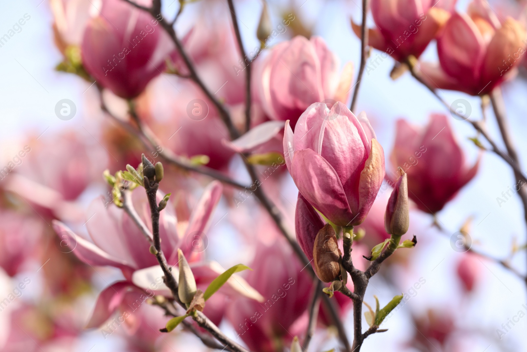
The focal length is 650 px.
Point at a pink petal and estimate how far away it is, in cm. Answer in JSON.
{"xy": [370, 180], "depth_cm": 31.3}
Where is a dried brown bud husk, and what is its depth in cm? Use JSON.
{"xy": [398, 208], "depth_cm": 30.8}
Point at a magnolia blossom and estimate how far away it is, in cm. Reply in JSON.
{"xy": [130, 238], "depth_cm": 38.5}
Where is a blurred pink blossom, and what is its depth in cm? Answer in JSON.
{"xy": [301, 79], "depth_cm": 40.8}
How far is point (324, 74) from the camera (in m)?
0.415
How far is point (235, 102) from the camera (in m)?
0.664
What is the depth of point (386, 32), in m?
0.435
